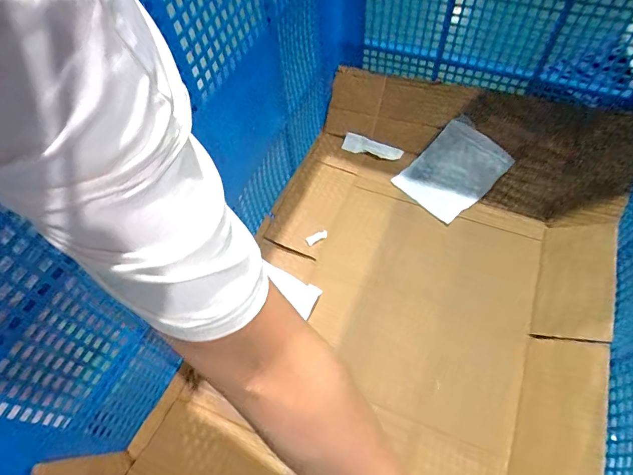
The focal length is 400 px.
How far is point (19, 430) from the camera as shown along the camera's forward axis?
0.329 meters

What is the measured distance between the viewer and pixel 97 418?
0.419 metres

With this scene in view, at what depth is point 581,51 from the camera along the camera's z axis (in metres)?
0.562

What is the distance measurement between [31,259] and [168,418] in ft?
1.068

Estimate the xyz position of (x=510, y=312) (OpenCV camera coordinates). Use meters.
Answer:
(0.282, 0.109, 0.580)

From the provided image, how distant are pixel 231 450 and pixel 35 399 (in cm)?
25.5

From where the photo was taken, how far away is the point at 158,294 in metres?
0.187

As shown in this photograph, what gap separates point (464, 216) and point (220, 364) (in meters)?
0.529

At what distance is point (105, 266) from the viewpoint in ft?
0.572

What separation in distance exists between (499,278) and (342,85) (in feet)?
1.383

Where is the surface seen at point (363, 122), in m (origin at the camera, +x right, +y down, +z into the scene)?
(0.088, -0.215, 0.741)

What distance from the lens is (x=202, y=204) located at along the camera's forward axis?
0.622 feet

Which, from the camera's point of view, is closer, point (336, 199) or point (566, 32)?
point (566, 32)

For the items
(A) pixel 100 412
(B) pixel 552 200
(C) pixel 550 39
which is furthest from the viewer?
(B) pixel 552 200

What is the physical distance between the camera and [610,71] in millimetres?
569

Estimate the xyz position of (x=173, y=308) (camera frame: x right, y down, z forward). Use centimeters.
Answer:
(-7.1, 3.5, 19.6)

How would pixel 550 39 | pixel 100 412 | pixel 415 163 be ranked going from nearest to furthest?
pixel 100 412 → pixel 550 39 → pixel 415 163

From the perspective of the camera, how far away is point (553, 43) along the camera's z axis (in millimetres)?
556

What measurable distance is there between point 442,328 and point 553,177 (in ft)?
0.986

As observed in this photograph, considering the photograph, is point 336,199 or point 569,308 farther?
point 336,199

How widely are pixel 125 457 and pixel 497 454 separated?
453 mm

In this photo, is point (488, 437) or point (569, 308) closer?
point (488, 437)

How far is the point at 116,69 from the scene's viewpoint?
0.143m
